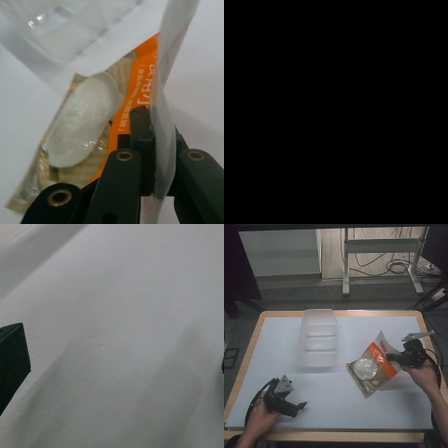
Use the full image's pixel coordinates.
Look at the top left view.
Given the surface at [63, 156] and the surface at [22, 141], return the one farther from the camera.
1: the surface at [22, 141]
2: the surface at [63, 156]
1
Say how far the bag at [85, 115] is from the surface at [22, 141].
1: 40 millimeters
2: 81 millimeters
2
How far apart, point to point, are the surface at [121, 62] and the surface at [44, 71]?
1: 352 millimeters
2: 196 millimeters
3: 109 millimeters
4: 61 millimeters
3
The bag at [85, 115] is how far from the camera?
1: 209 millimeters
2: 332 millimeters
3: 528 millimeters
1
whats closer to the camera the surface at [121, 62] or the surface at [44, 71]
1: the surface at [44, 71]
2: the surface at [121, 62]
2
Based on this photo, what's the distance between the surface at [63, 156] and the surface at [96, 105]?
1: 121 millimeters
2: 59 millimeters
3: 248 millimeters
2
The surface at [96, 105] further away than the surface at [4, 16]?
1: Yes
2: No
2
